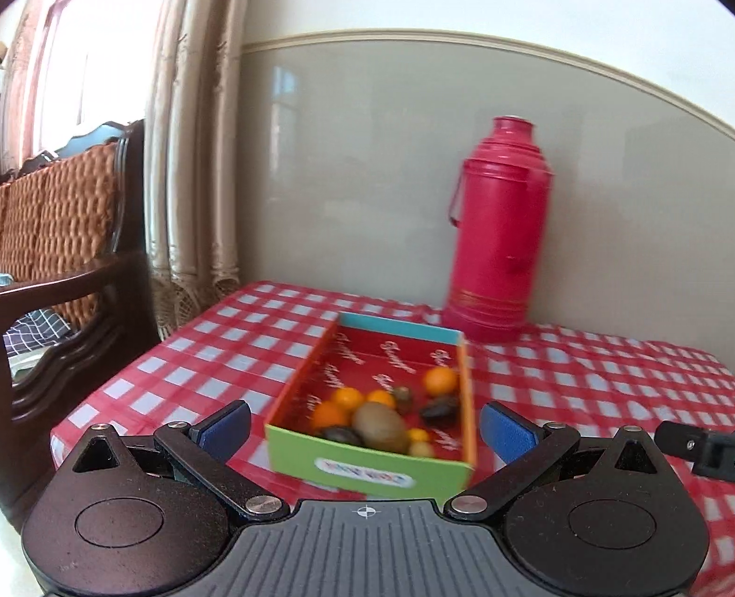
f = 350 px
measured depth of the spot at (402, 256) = 27.1 in.
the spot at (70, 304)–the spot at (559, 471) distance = 40.4 in.
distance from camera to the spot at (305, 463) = 10.2 in.
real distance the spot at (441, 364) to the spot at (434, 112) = 18.1 in.
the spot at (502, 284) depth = 20.0 in.
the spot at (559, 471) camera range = 2.9 in.
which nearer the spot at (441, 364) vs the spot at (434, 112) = The spot at (441, 364).
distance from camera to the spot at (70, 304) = 26.6 in.
